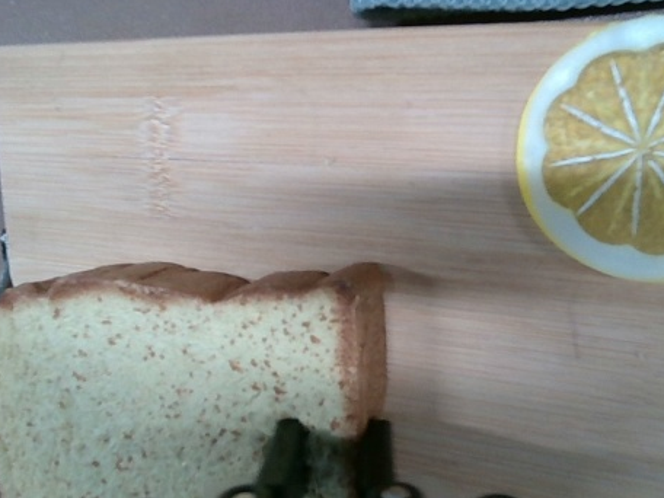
Question: What's the depth to the surface at <306, 492>?
Answer: 6.1 inches.

Question: What's the z-distance of the lemon slice at <653, 147> from the camera?
Answer: 4.7 inches.

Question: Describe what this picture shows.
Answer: A gripper is over the edge of a slice of bread on a light wooden board, with a lemon slice design or object at the right and a bit of blue-green material at the top.

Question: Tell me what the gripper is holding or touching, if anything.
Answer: Possibly the bread slice's edge

Question: Given the surface at <606, 188> and the surface at <34, 409>, return the one closer to the camera.
Answer: The surface at <606, 188>.

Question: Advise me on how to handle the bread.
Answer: Grip gently to avoid squashing it

Question: Depth of the surface at <402, 459> from the viewer?
Answer: 6.4 inches.

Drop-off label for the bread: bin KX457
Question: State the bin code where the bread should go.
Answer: KX457

